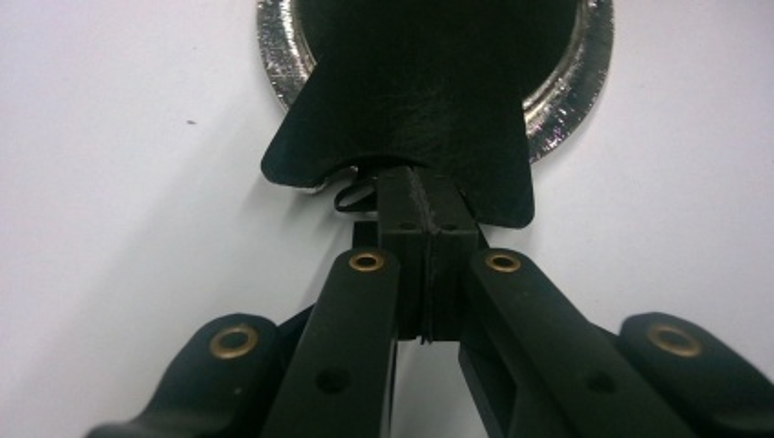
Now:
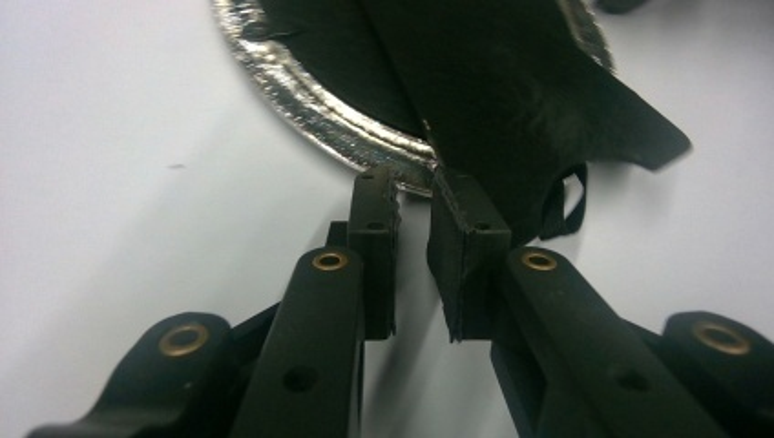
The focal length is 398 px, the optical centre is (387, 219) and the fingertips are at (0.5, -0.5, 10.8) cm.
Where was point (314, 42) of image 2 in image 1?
[324, 23]
